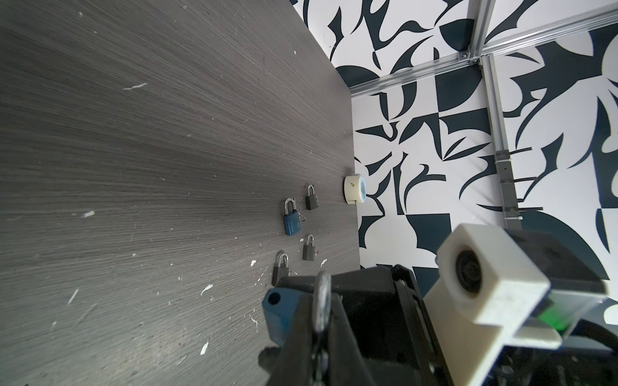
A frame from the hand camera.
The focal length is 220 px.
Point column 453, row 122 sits 28.7 inches from the camera.
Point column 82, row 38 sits 7.1 inches from the camera.
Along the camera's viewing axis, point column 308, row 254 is 17.5 inches out.
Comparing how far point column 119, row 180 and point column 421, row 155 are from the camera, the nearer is point column 119, row 180.
